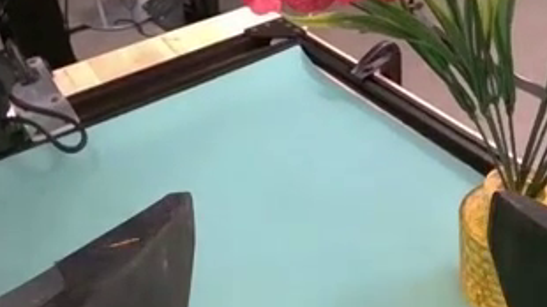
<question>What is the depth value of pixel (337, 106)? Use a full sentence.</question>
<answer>In camera coordinates, pixel (337, 106) has a depth of 24.5 inches.</answer>
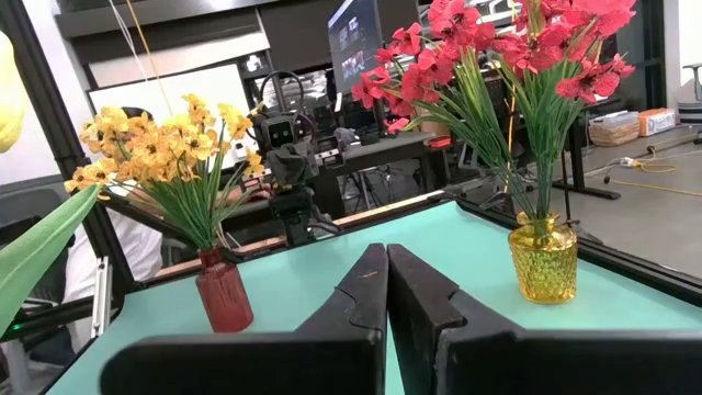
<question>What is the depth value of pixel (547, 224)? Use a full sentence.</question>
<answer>In camera coordinates, pixel (547, 224) has a depth of 15.4 inches.</answer>
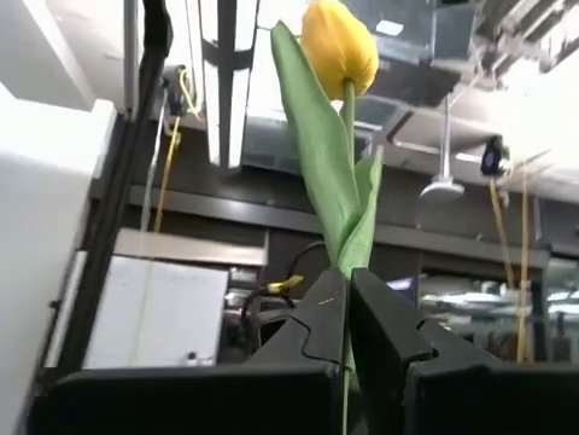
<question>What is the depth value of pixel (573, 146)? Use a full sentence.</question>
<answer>In camera coordinates, pixel (573, 146) has a depth of 127.0 inches.</answer>
